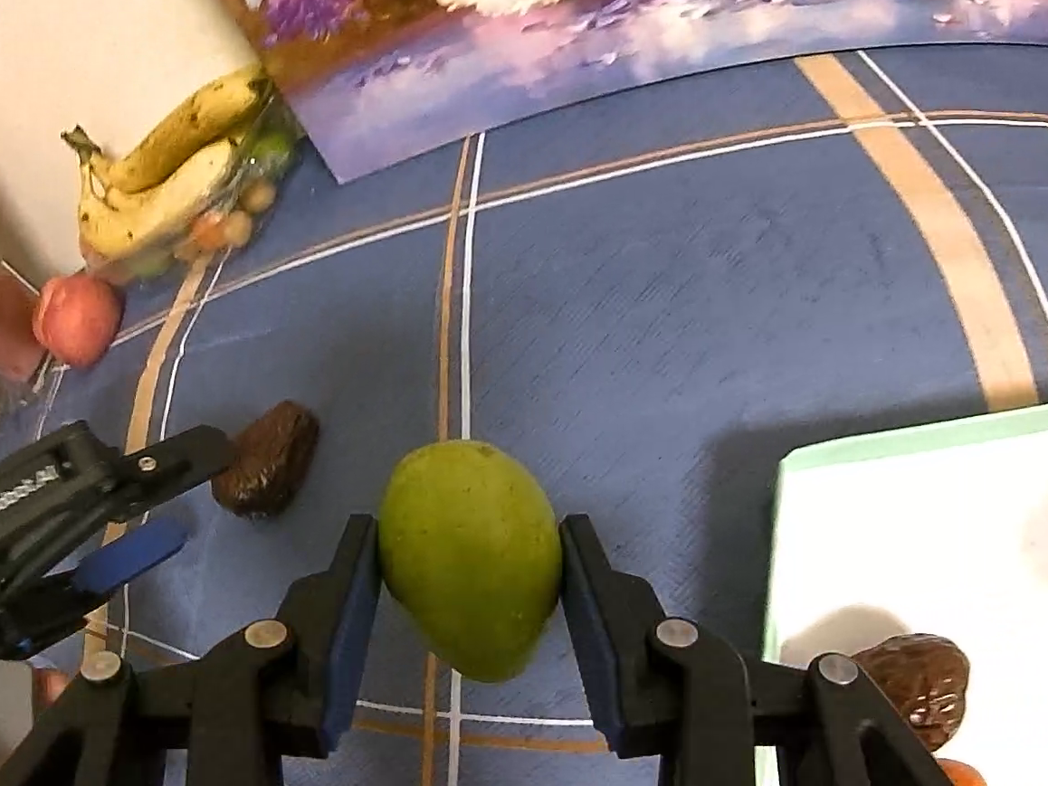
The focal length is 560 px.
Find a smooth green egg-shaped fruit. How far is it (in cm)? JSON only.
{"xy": [468, 526], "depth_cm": 10.0}
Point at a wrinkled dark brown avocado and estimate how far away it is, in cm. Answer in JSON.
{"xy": [262, 482], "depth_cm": 21.2}
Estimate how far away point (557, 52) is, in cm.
25.2
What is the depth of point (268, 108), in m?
0.335
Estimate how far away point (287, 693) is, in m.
0.068
